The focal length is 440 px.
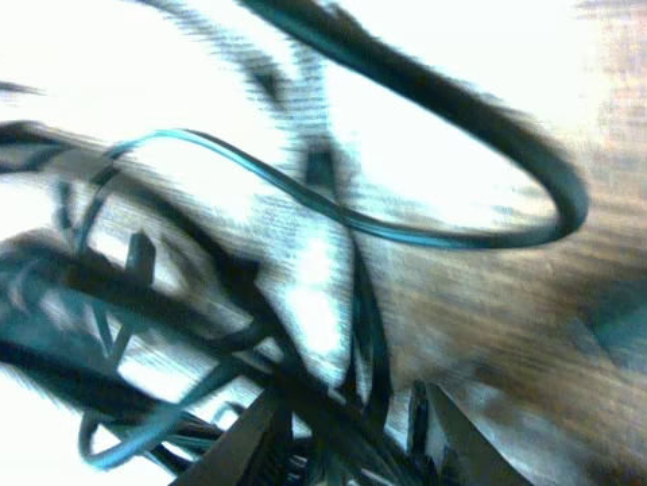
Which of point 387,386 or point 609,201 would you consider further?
point 387,386

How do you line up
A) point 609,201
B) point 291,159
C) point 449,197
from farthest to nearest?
1. point 291,159
2. point 449,197
3. point 609,201

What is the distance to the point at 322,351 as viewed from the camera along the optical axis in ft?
0.442

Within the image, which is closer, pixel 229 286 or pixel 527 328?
pixel 527 328

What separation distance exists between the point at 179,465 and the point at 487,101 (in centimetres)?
15.2

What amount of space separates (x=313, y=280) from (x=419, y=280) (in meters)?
0.036

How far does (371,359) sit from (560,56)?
3.47 inches

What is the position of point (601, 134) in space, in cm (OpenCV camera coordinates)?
(5.6, -2.2, 8.4)

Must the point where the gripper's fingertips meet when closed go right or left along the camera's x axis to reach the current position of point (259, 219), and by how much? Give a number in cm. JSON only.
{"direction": "left", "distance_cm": 2.8}

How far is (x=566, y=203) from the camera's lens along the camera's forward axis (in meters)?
0.089

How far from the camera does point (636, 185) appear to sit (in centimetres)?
8.0

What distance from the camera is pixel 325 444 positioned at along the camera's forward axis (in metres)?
0.122

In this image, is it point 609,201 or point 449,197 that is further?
point 449,197

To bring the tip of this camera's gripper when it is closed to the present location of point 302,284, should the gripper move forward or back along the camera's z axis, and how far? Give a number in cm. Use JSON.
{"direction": "forward", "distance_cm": 4.4}

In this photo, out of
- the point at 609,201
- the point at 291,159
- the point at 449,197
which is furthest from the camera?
the point at 291,159

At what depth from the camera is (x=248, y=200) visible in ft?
0.502

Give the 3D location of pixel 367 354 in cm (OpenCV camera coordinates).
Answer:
(1.3, 3.2, 12.3)

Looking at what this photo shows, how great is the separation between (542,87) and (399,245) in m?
0.051

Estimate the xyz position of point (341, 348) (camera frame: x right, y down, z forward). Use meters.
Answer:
(0.006, 0.031, 0.129)

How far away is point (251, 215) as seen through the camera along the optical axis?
152 millimetres

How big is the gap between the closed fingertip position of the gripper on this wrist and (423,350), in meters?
0.028

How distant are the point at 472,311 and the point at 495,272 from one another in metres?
0.011

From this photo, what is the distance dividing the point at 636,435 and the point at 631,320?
2.3 cm

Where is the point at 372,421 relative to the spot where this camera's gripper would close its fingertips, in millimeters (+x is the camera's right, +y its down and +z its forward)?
(7, 15, 27)

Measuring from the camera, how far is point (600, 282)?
0.281ft

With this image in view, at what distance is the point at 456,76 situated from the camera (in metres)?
0.103

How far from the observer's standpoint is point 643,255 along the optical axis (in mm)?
80
